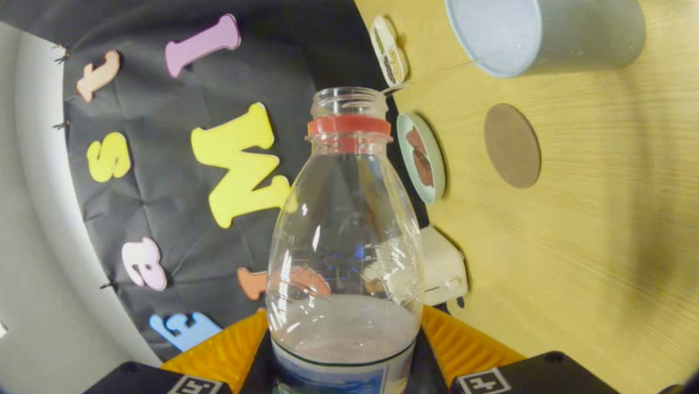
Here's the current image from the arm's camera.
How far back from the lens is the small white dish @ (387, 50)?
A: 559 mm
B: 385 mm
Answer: A
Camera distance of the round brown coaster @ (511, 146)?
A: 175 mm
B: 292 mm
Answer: B
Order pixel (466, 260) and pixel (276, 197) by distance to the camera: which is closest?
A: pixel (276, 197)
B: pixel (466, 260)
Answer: B
